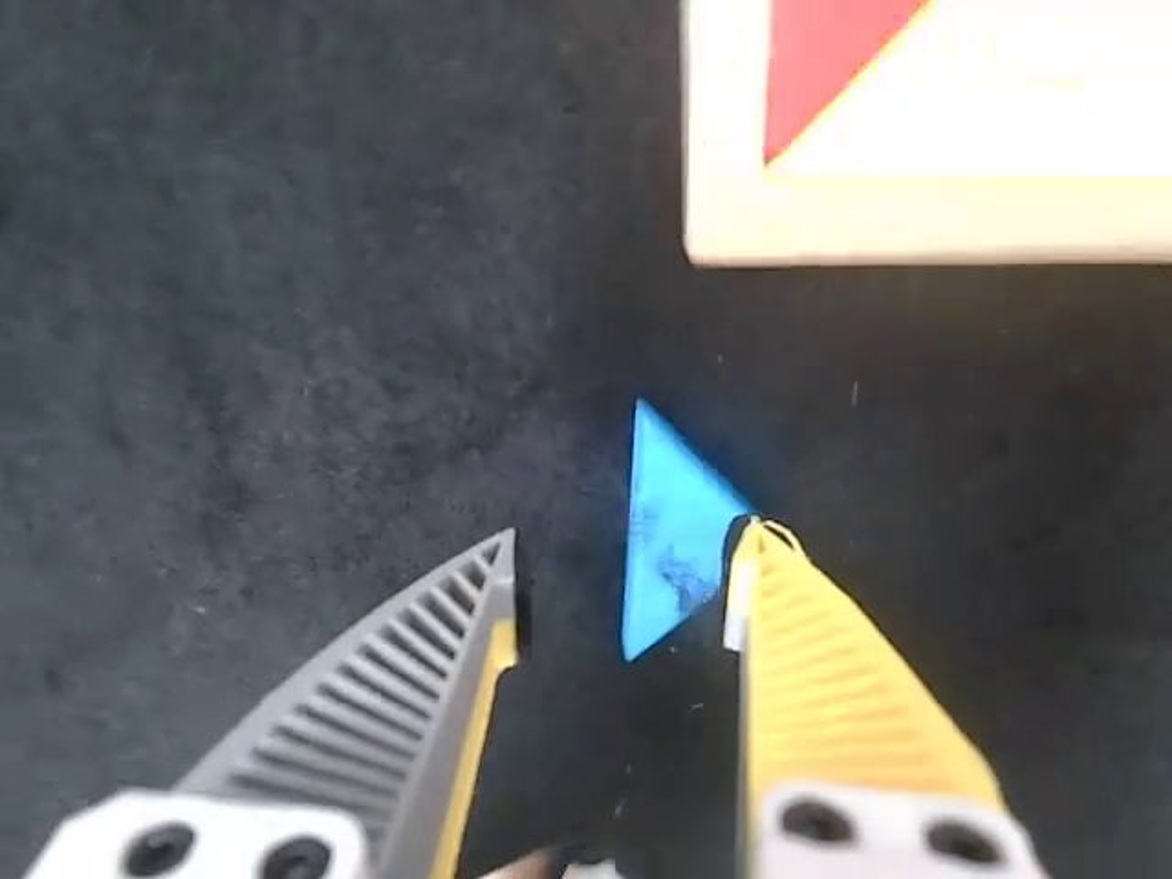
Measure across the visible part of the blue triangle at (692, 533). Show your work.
Actual size ≈ 1.8 cm
Edge pixels: (627, 530), (728, 536)
Size in the image = √((728 − 627)² + (536 − 530)²) = 101 px
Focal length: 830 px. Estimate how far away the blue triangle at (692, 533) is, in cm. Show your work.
Depth = focal length × actual size / size in the image = 830 × 1.8 / 101 = 14.8 cm
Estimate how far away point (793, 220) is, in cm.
12.7
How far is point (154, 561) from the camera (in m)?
0.16
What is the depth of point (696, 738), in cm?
17.2
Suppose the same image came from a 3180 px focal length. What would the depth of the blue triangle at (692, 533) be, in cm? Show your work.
Depth = focal length × actual size / size in the image = 3180 × 1.8 / 101 = 56.7 cm
